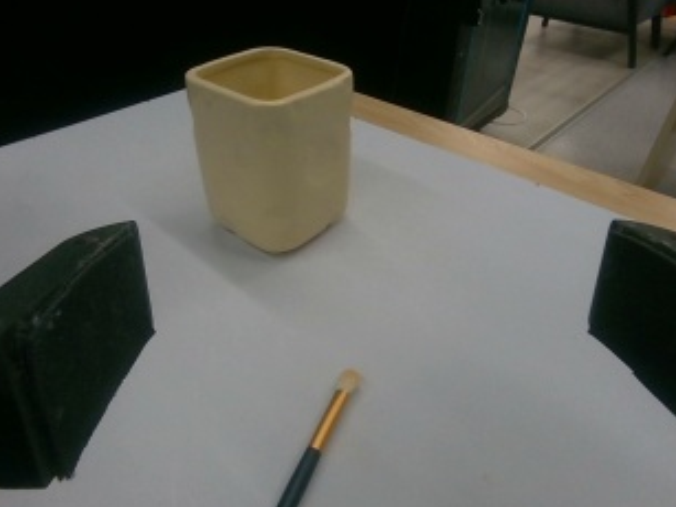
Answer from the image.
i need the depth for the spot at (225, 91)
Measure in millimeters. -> 267 mm.
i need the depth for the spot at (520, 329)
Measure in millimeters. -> 283 mm.
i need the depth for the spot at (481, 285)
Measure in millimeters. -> 312 mm.
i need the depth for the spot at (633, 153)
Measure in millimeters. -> 2025 mm.
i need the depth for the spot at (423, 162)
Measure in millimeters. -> 441 mm.
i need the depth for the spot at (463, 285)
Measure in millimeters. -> 312 mm.
